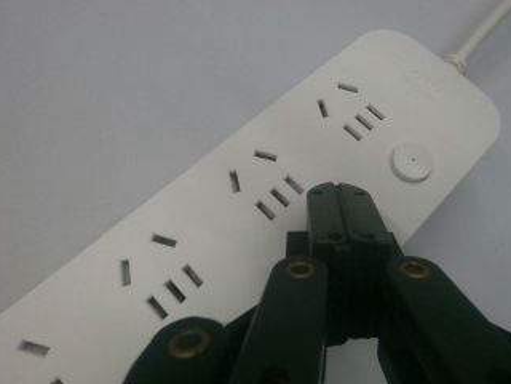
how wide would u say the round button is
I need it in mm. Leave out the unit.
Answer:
14
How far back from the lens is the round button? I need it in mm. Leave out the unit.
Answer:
119
